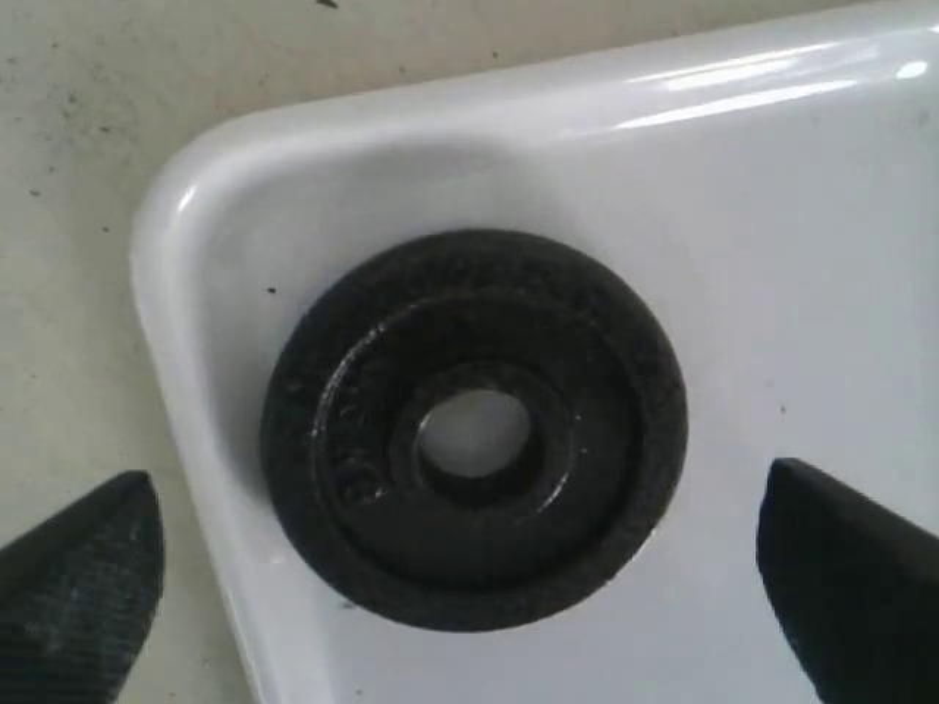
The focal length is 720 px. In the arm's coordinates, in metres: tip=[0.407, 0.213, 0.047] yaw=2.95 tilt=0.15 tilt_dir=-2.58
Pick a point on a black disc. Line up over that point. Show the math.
Black disc: at (451, 314)
Spot straight below the gripper: (440, 413)
Error right in the picture ~ 0.000 m
Error up in the picture ~ 0.025 m
Picture right, in the arm's axes = (cos(yaw), sin(yaw)) = (cos(2.95), sin(2.95)) = (-0.982, 0.190)
Picture up, in the arm's axes = (-sin(yaw), cos(yaw)) = (-0.190, -0.982)
Move = error right * picture right + error up * picture up = 0.000 * (-0.982, 0.190) + 0.025 * (-0.190, -0.982) = (-0.005, -0.025) m
Target = tip + move = (0.407, 0.213) + (-0.005, -0.025) = (0.402, 0.188) m
Length of the move = sqrt((-0.005)**2 + (-0.025)**2) = 0.025 m
Lined up already (within 0.02 m)? 0.025 >= 0.02, so no
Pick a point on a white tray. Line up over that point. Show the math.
White tray: at (748, 169)
Spot straight below the gripper: (440, 413)
Error right in the picture ~ 0.068 m
Error up in the picture ~ 0.055 m
Picture right, in the arm's axes = (cos(yaw), sin(yaw)) = (cos(2.95), sin(2.95)) = (-0.982, 0.190)
Picture up, in the arm's axes = (-sin(yaw), cos(yaw)) = (-0.190, -0.982)
Move = error right * picture right + error up * picture up = 0.068 * (-0.982, 0.190) + 0.055 * (-0.190, -0.982) = (-0.077, -0.041) m
Target = tip + move = (0.407, 0.213) + (-0.077, -0.041) = (0.330, 0.172) m
Length of the move = sqrt((-0.077)**2 + (-0.041)**2) = 0.087 m
Lined up already (within 0.02 m)? 0.087 >= 0.02, so no
